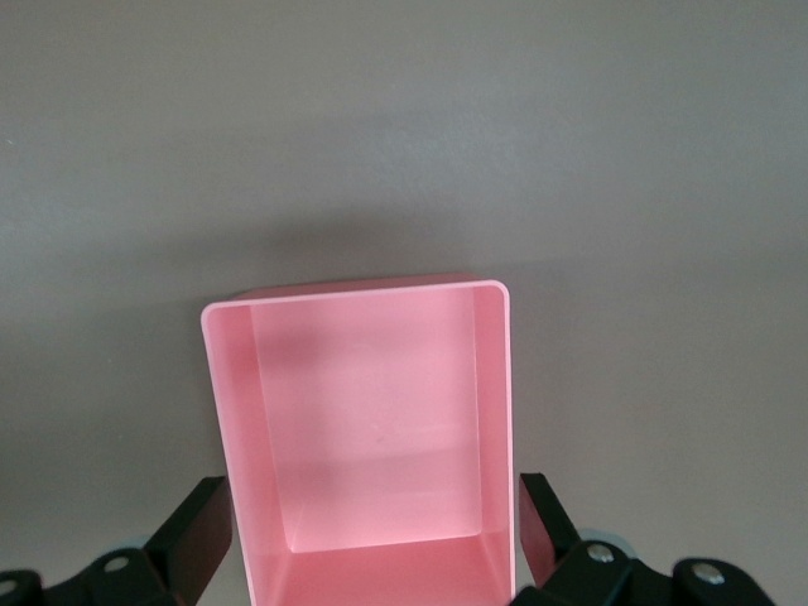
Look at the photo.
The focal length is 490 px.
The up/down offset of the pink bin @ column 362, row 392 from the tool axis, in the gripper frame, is 6.9 centimeters down.
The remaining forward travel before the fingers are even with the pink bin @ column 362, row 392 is 33.3 centimeters.
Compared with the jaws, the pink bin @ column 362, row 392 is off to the left.
